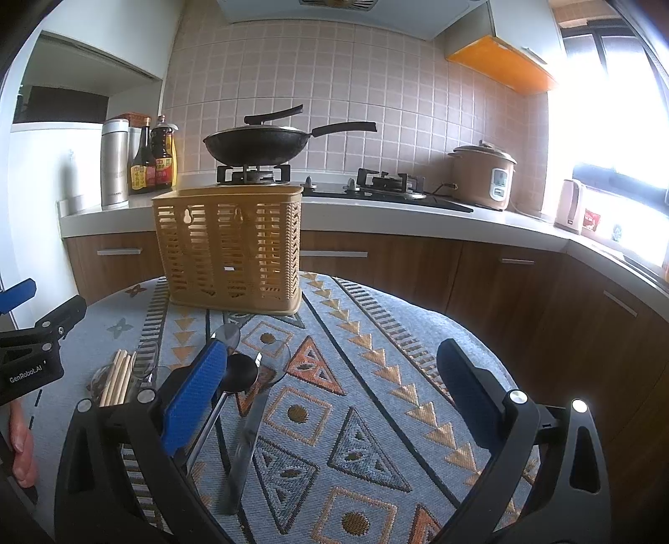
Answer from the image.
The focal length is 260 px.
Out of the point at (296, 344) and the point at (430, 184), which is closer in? The point at (296, 344).
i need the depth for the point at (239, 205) 250 mm.
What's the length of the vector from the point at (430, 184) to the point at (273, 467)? 1158 mm.
